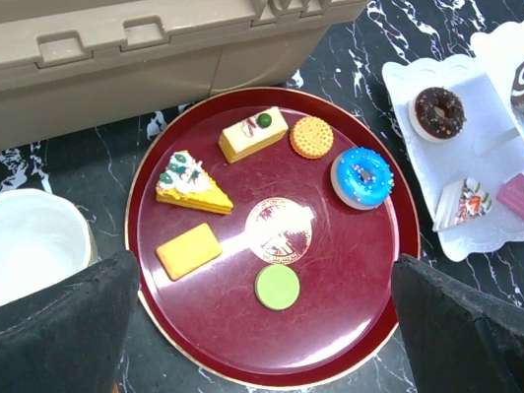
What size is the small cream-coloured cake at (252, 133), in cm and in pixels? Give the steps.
Physical span ≈ 7.0 cm
Edges: (222, 149), (284, 118)
Span in the image = √((284 - 222)² + (149 - 118)²) = 69 px
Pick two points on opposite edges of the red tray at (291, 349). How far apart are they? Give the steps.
Physical span ≈ 30.0 cm
Edges: (225, 377), (314, 96)
Span in the image = √((314 - 225)² + (377 - 96)²) = 295 px
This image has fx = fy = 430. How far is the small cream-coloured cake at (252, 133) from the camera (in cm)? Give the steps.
Depth = focal length · physical span / span in the image = 430 · 7.0 / 69 = 43.6 cm
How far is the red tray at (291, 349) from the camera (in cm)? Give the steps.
Depth = focal length · physical span / span in the image = 430 · 30.0 / 295 = 43.7 cm
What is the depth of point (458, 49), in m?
0.575
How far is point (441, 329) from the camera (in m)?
0.107
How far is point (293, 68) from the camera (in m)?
0.453
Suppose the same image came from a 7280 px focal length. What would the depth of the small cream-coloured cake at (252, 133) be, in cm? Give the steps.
Depth = focal length · physical span / span in the image = 7280 · 7.0 / 69 = 738.6 cm
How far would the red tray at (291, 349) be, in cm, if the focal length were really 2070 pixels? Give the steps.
Depth = focal length · physical span / span in the image = 2070 · 30.0 / 295 = 210.5 cm
